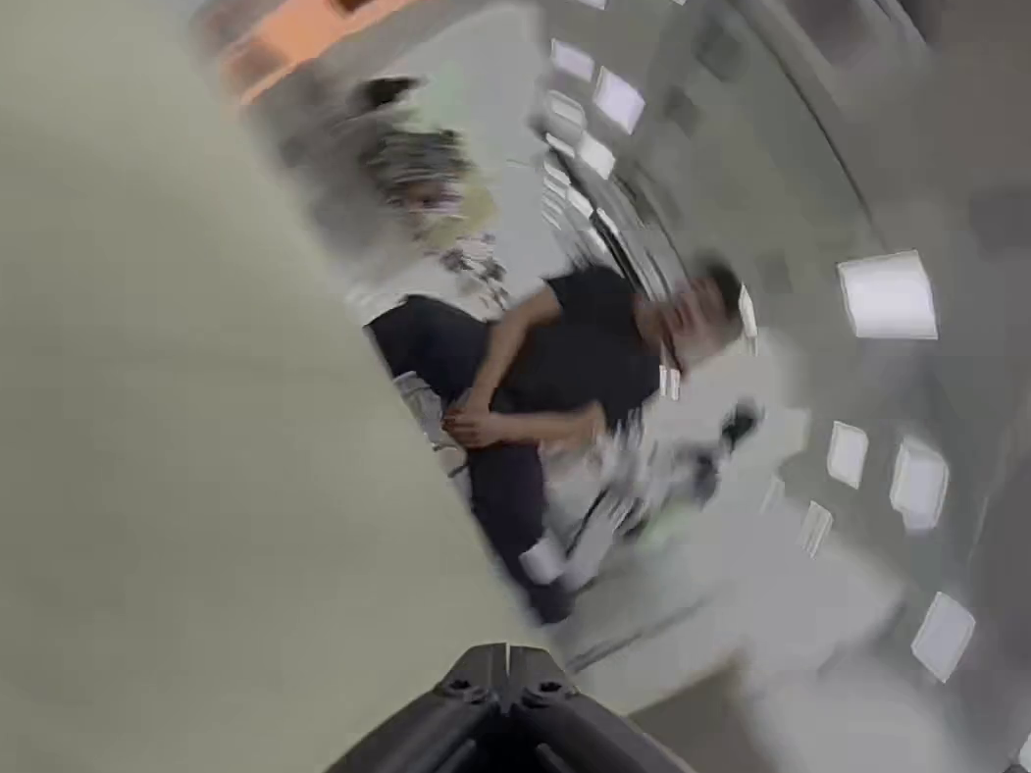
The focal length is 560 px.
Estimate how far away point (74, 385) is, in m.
0.276
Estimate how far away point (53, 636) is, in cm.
19.3
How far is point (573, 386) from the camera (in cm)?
153.0
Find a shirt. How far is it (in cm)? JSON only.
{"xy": [584, 358], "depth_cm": 151.4}
